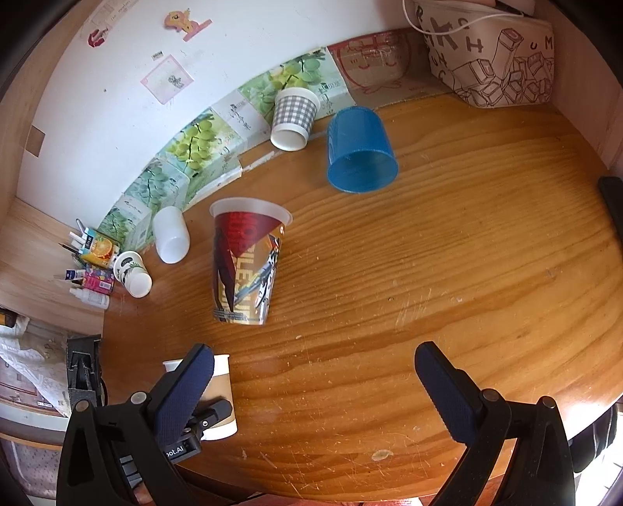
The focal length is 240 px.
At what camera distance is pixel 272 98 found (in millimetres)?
347

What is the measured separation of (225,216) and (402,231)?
169mm

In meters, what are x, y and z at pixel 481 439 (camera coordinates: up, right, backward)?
(-0.050, 0.048, -0.039)

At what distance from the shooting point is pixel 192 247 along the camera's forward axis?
0.36 m

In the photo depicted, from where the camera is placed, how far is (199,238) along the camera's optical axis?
0.36 meters

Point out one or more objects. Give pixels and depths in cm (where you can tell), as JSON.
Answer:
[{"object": "printed plastic cup", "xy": [245, 265], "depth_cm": 21.0}, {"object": "printed bag", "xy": [491, 54]}]

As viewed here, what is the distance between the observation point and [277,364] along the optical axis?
0.731 ft

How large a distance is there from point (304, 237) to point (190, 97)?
32.0cm

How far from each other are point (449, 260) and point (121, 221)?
0.73 metres

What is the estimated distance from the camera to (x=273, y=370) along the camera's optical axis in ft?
0.73

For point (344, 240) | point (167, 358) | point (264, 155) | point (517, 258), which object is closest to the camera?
point (517, 258)

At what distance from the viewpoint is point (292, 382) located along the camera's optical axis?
0.21 metres

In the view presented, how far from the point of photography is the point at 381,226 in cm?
23.4

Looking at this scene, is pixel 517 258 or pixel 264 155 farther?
pixel 264 155

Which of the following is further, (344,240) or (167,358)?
(167,358)

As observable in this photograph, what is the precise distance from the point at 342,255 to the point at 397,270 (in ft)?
0.19

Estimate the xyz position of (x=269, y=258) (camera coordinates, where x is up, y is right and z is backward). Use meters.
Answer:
(-0.005, -0.039, -0.224)

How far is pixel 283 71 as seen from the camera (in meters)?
0.30
